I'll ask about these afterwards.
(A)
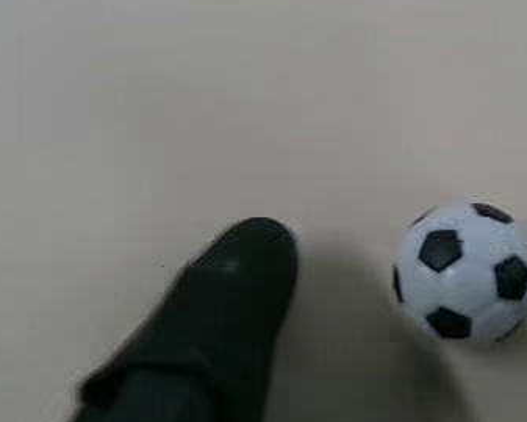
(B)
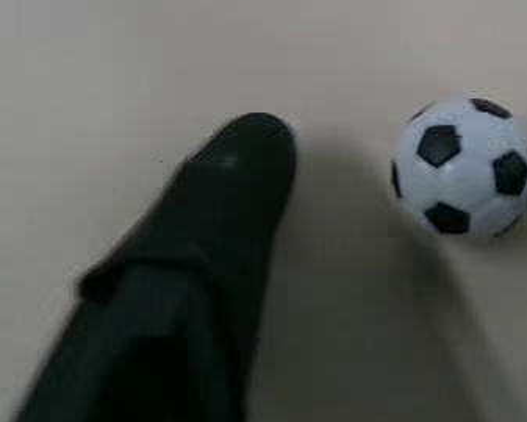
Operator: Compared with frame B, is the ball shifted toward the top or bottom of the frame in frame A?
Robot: bottom
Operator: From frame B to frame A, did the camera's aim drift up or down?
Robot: up
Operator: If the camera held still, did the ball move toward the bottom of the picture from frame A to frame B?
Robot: no
